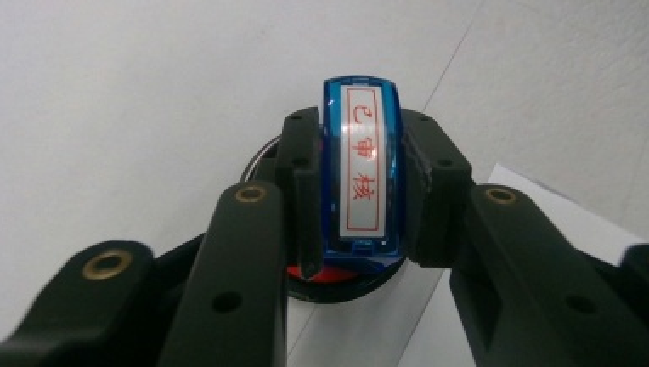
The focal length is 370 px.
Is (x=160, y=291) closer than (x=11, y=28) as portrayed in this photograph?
Yes

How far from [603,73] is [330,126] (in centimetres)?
15.0

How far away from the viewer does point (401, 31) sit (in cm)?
17.8

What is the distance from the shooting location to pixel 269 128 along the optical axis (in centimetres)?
16.2

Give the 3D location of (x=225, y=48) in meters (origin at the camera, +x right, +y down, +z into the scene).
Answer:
(-0.048, -0.065, 0.176)

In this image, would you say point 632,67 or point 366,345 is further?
point 632,67

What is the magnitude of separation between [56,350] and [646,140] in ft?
0.693

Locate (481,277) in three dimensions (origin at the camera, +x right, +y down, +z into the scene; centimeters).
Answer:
(3.3, 2.0, 7.7)

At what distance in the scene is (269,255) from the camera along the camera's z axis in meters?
0.063

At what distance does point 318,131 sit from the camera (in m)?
0.103

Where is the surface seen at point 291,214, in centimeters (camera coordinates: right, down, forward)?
(-0.8, 0.8, 8.9)

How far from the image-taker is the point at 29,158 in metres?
0.160

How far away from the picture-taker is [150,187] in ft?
0.508

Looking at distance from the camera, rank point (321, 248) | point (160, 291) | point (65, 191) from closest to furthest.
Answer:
point (160, 291)
point (321, 248)
point (65, 191)

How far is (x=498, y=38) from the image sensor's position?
0.176 m

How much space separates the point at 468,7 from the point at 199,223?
16.5cm

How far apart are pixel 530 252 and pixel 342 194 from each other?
4.9cm

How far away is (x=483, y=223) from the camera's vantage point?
0.071 meters

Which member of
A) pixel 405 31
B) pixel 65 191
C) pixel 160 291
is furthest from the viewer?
pixel 405 31

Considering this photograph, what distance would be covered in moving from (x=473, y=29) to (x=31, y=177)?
0.693 feet

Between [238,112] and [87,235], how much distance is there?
0.258 feet

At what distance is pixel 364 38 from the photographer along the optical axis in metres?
0.177

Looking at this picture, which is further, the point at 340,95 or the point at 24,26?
the point at 24,26
